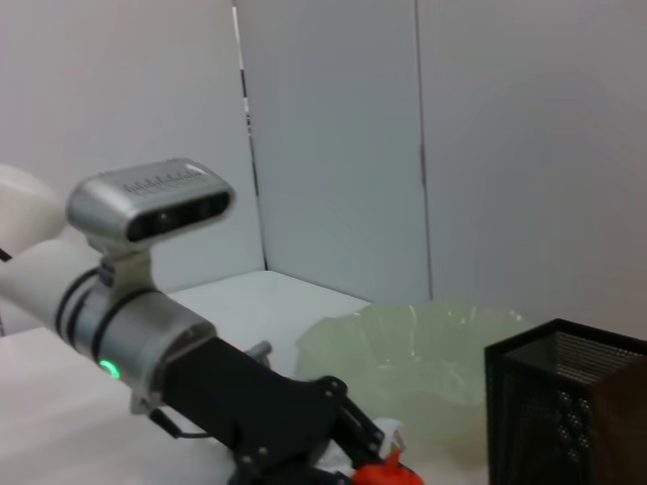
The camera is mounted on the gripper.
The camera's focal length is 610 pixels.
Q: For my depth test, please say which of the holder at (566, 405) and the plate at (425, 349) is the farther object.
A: plate
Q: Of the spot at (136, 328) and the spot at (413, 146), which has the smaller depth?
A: spot at (136, 328)
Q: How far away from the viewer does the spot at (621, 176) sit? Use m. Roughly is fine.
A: 0.50
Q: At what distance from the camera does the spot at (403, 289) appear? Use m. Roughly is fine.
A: 0.76
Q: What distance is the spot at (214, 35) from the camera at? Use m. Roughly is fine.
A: 0.93
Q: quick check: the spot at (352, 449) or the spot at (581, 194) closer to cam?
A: spot at (352, 449)
